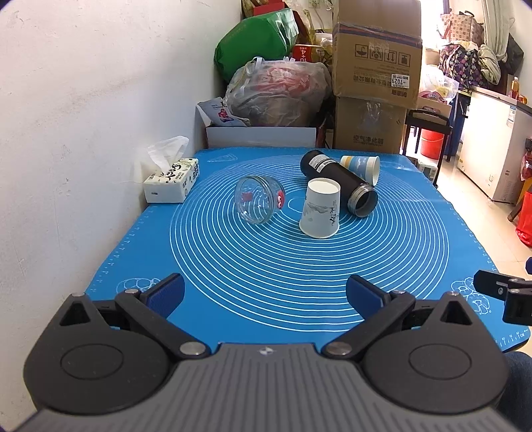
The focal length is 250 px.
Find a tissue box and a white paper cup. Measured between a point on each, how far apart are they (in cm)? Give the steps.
Tissue box: at (172, 186), depth ≈ 46.9 cm
White paper cup: at (320, 216), depth ≈ 37.4 cm
Gap in the image plane ≈ 27.7 cm
Depth gap = 46.9 − 37.4 = 9.5 cm
Straight-line distance = √(gap in the image plane² + depth gap²) = √(27.7² + 9.5²) = 29.3 cm
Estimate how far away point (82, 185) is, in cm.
31.1
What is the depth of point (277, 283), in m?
0.317
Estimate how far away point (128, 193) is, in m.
0.442
